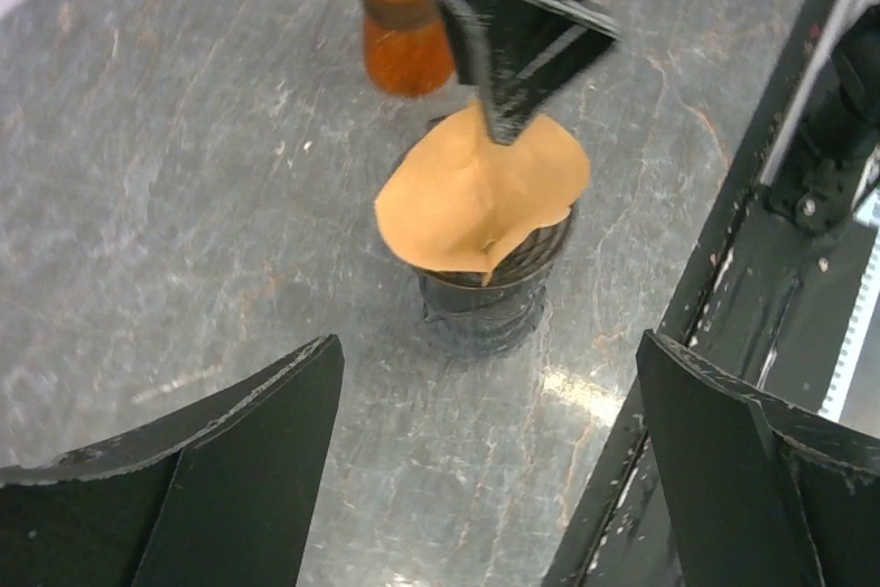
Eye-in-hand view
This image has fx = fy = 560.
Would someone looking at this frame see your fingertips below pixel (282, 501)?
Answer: no
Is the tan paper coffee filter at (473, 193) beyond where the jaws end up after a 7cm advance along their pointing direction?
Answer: yes
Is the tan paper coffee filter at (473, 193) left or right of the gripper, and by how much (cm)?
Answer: 0.9cm left
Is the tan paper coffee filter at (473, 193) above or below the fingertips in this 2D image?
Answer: above
